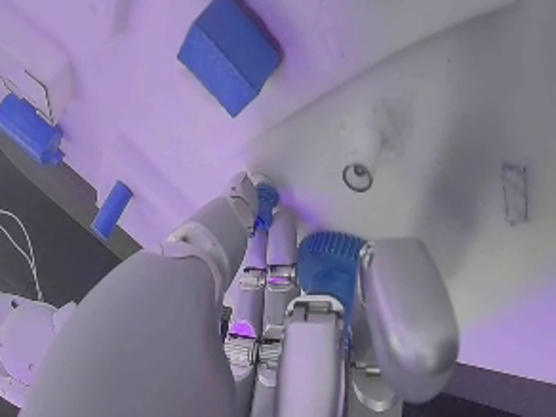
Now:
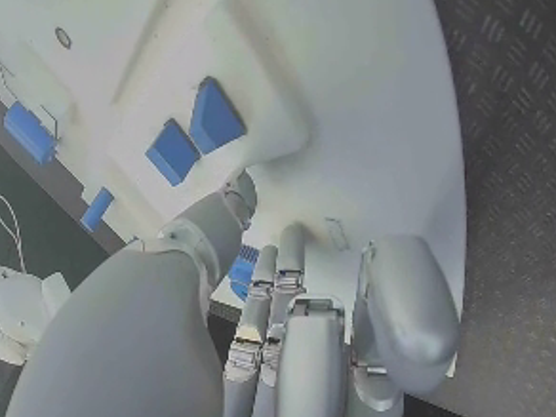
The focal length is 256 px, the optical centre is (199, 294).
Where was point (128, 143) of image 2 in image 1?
[147, 99]
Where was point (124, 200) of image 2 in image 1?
[148, 194]
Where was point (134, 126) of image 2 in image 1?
[154, 63]
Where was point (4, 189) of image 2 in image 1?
[24, 213]
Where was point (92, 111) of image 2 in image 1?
[93, 64]
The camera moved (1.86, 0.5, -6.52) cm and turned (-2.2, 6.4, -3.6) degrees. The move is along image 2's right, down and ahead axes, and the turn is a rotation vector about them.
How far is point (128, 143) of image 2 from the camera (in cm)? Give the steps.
In image 1: (147, 99)
Lens distortion: too large to triangulate
Estimated depth ≈ 17.0 cm
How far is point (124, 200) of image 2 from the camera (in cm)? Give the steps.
In image 1: (148, 194)
Lens distortion: too large to triangulate
Estimated depth ≈ 23.1 cm
